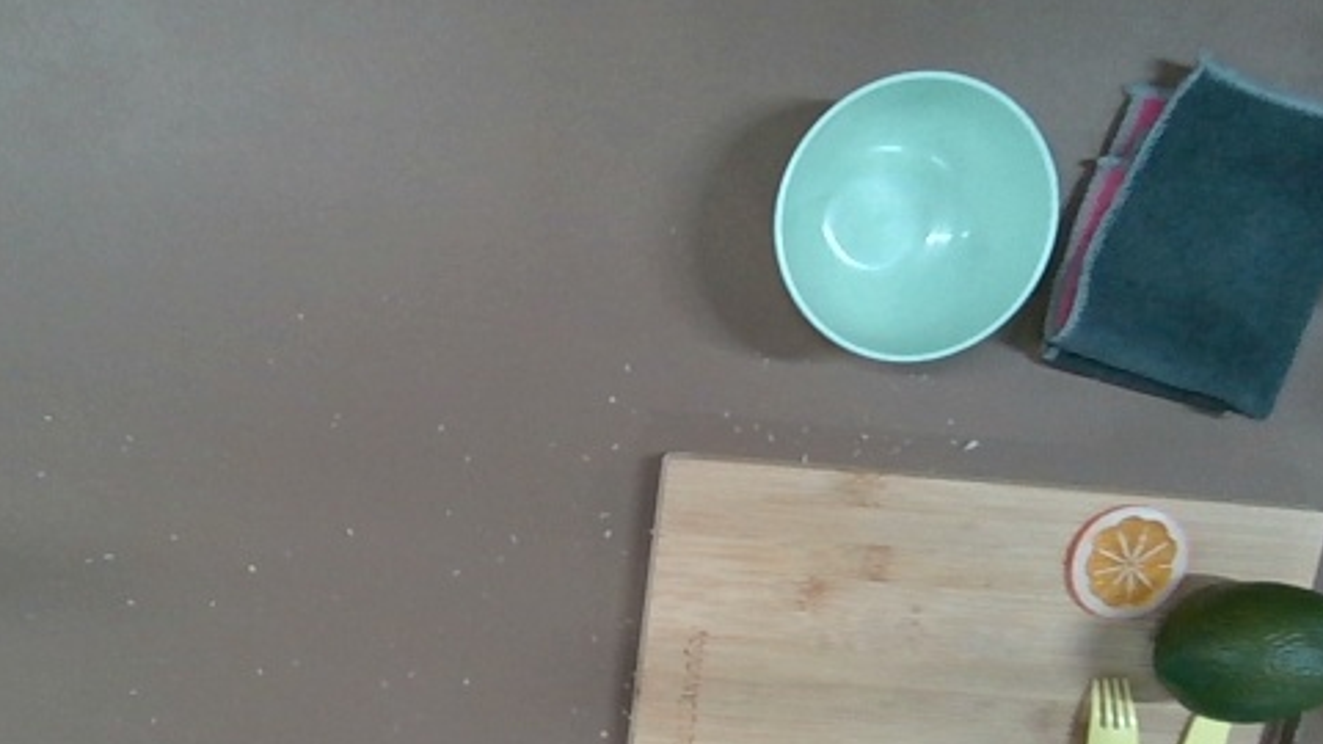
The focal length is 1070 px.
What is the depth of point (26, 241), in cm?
51.2
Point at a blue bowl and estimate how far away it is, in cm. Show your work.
Location: (919, 210)
Edges: (916, 73), (916, 359)
Size in the image = 359 - 73 = 286 px
True size ≈ 11.9 cm
Distance from the camera = focal length * true size / size in the image = 1070 * 11.9 / 286 = 44.5 cm
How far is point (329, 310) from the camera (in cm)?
51.6
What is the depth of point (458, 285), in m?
0.512
